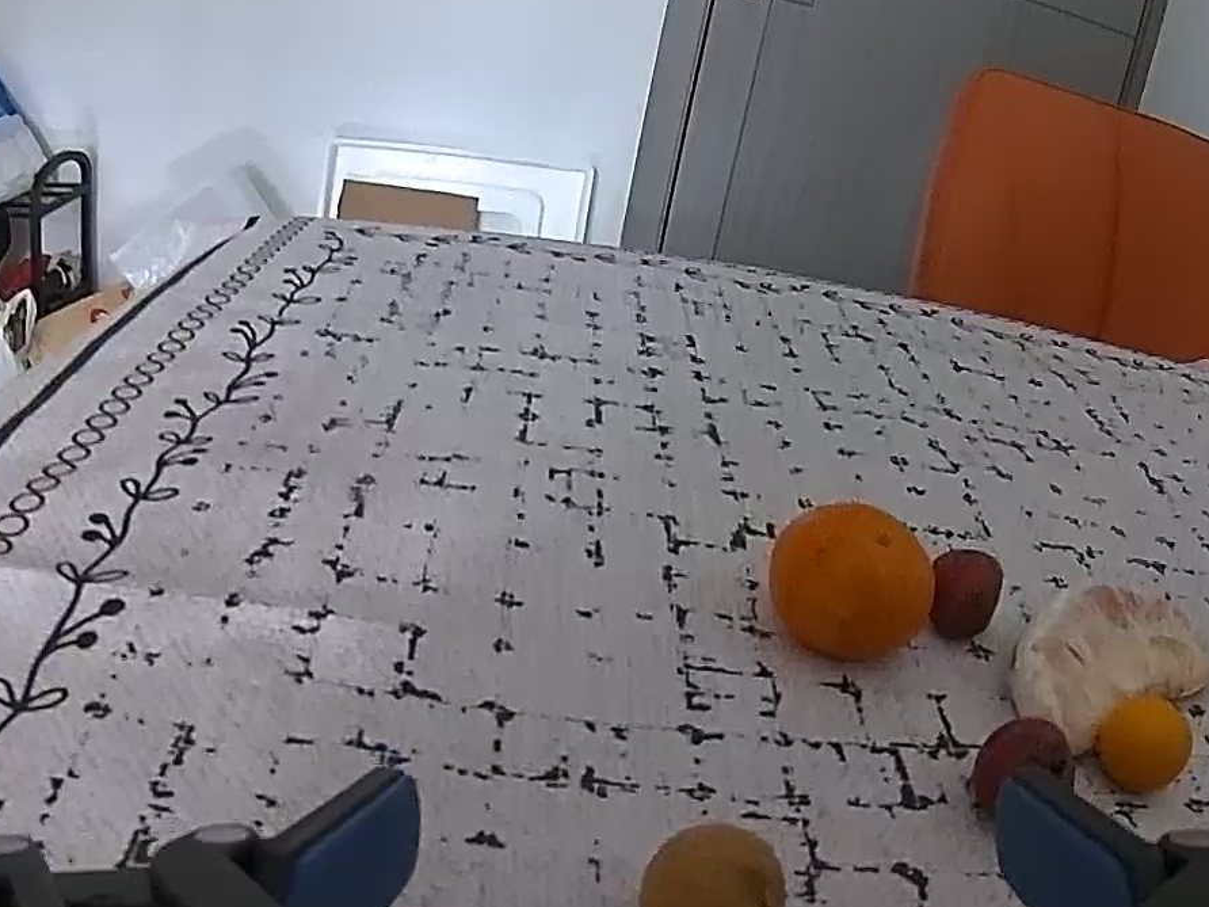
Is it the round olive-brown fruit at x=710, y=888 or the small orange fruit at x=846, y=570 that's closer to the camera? round olive-brown fruit
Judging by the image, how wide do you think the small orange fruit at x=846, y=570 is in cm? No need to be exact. 4
